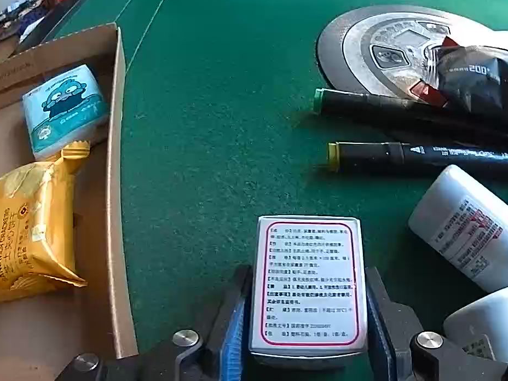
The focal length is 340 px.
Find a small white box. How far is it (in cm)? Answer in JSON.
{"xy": [309, 286], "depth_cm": 9.7}
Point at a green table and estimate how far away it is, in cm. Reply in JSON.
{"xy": [227, 86], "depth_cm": 20.7}
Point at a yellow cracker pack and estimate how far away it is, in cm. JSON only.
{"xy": [27, 229], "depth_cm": 10.2}
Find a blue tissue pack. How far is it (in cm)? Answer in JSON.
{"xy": [63, 111], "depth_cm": 15.3}
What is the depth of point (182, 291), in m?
0.13
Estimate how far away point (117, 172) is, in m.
0.15
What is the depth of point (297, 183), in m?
0.16
